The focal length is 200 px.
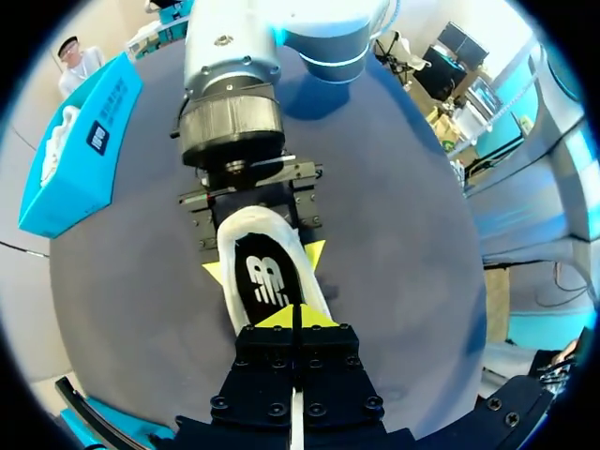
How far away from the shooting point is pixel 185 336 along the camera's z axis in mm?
201

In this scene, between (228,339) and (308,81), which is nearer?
(228,339)

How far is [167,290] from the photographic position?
0.211 m

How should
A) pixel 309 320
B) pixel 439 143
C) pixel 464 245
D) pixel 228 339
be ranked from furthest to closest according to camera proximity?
pixel 439 143 > pixel 464 245 > pixel 228 339 > pixel 309 320

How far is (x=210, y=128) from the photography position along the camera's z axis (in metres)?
0.087

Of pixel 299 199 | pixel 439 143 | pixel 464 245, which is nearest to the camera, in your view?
pixel 299 199

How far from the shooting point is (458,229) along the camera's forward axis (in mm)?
269

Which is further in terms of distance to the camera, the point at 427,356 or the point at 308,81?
the point at 308,81

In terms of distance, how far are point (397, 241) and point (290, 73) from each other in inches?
14.78

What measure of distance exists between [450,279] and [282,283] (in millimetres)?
273

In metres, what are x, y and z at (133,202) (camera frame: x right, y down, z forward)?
(-0.260, -0.042, 0.231)

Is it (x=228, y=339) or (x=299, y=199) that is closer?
(x=299, y=199)

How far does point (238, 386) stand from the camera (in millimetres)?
52

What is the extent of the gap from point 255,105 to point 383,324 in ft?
0.901

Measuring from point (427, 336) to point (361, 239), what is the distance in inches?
7.57

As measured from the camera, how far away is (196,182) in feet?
0.810

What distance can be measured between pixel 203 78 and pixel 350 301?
286 mm

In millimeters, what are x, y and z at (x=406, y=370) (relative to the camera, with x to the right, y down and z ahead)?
(165, 215, 211)

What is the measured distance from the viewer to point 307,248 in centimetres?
17.7

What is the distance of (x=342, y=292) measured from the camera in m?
0.232

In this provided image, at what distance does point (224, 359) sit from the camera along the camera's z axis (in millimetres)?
200

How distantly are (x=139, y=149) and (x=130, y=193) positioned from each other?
0.296 ft

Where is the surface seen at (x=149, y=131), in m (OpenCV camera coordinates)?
(-0.281, -0.185, 0.261)
